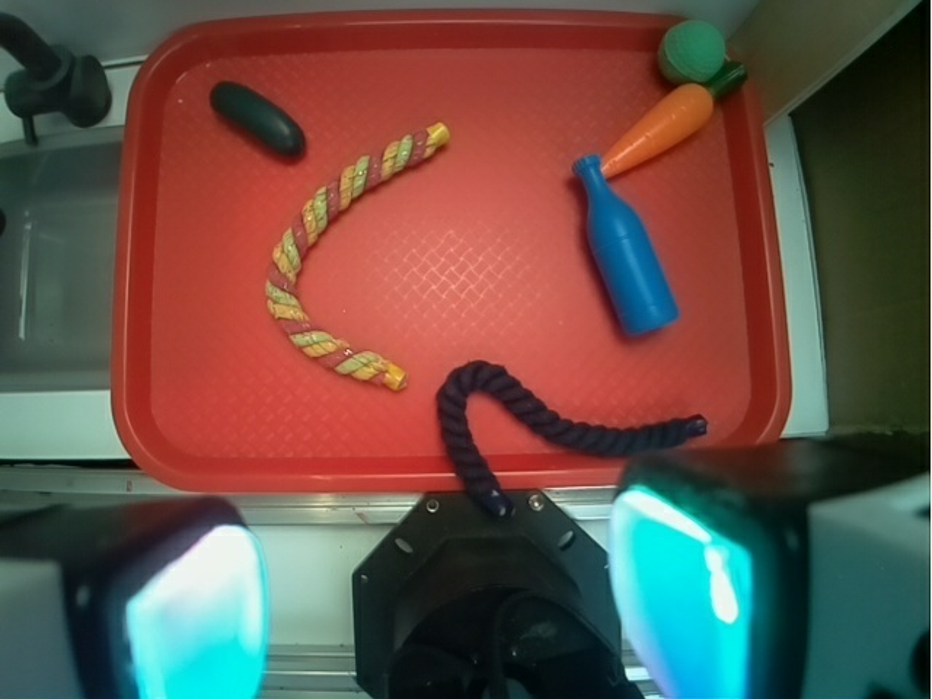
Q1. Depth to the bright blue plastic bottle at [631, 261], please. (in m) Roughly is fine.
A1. about 0.26 m

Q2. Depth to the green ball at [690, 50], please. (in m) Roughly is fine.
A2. about 0.27 m

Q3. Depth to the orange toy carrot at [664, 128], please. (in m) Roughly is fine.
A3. about 0.28 m

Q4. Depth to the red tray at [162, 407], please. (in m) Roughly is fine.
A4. about 0.27 m

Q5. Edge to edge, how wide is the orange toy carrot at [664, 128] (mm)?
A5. about 28 mm

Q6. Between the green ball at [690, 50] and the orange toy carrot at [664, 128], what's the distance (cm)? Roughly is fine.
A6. about 5 cm

